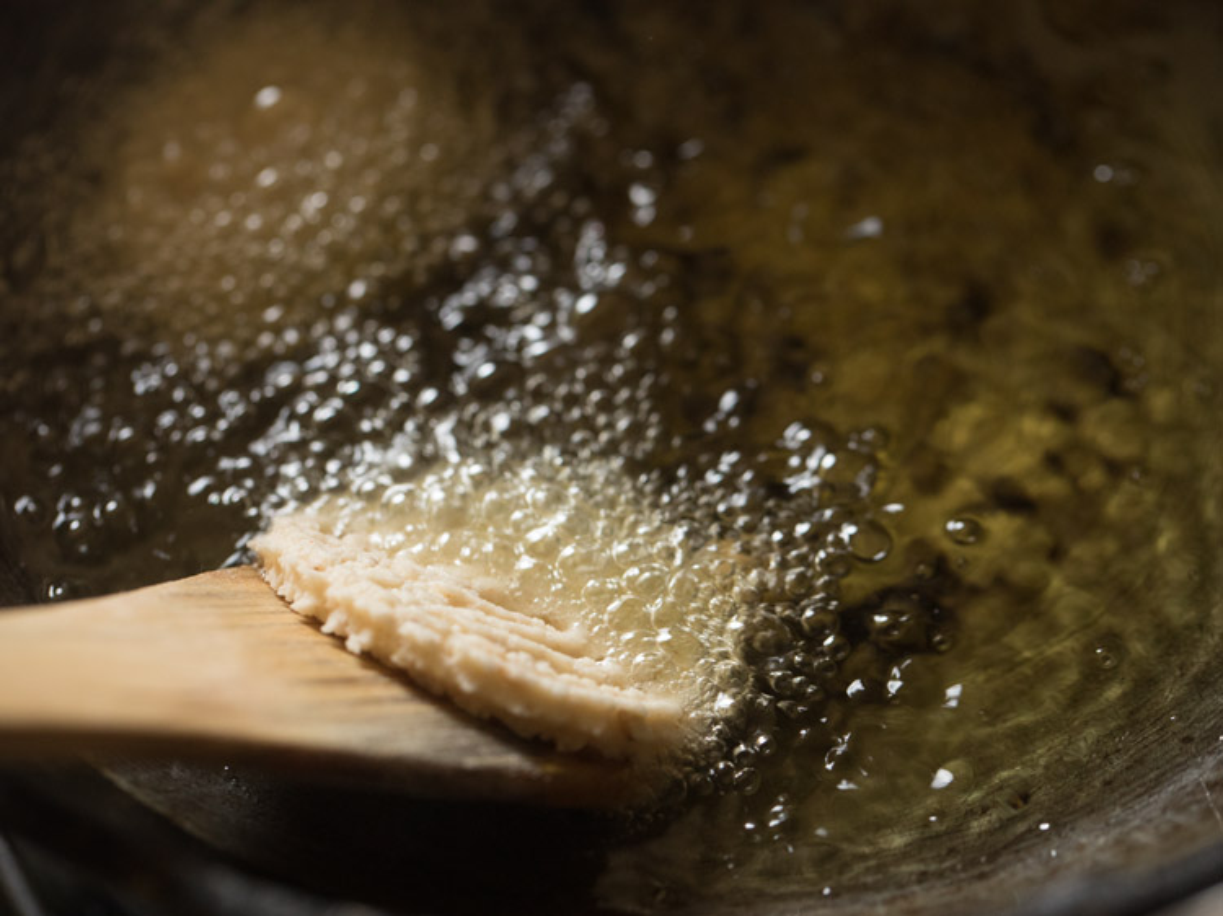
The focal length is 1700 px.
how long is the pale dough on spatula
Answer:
about 60 millimeters
